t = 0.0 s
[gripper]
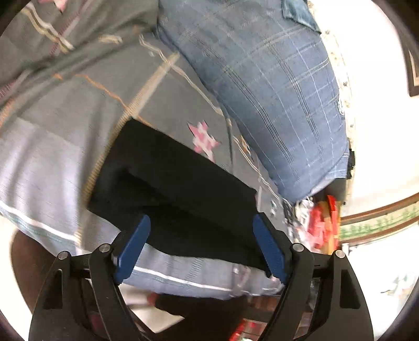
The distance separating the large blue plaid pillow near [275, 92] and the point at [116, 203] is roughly 0.546 m.
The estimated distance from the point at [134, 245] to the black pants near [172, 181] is 0.176 m.
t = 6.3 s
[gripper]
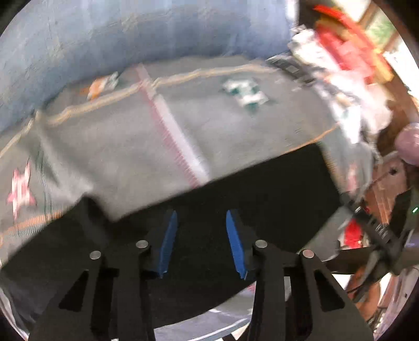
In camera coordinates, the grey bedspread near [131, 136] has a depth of 0.194 m.
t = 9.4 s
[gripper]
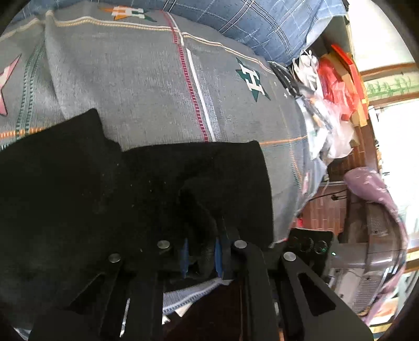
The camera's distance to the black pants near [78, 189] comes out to 0.091 m.
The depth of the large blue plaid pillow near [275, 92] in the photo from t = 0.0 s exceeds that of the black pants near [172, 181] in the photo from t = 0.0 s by 0.206 m.
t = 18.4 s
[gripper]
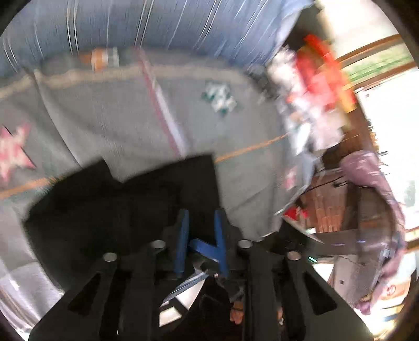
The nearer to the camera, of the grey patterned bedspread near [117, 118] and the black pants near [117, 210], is the black pants.
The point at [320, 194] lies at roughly 1.009 m from the camera.
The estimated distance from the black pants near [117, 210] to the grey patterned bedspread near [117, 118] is 0.129 m.
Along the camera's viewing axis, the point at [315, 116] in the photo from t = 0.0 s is 0.498 m out.
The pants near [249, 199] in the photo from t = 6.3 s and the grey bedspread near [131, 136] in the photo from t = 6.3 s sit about 0.170 m from each other.
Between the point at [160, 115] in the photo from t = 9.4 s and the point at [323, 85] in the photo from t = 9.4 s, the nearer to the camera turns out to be the point at [160, 115] in the photo from t = 9.4 s.
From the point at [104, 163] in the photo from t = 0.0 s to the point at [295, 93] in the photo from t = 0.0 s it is 0.592 m.
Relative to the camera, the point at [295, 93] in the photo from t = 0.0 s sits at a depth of 0.454 m.
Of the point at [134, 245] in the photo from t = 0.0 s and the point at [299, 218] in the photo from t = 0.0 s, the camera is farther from the point at [299, 218] in the photo from t = 0.0 s.
